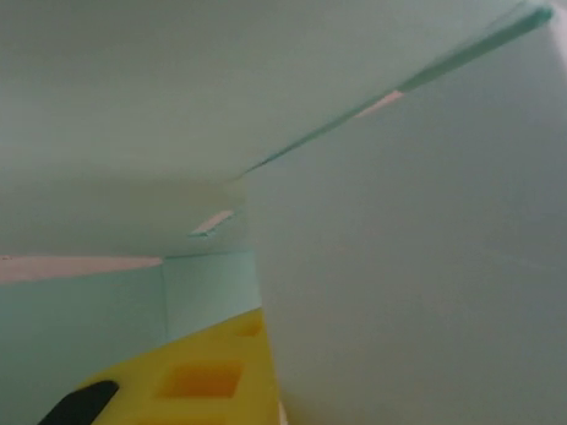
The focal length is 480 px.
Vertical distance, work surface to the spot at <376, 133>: 109 mm
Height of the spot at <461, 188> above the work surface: 119 mm
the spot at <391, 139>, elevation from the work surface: 111 mm
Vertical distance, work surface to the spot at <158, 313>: 0 mm
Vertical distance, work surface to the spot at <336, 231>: 100 mm
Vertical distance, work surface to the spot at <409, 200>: 112 mm
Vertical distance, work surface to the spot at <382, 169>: 109 mm
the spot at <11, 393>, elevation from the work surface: 0 mm
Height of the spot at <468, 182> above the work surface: 120 mm
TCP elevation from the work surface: 71 mm
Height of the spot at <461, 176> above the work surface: 119 mm
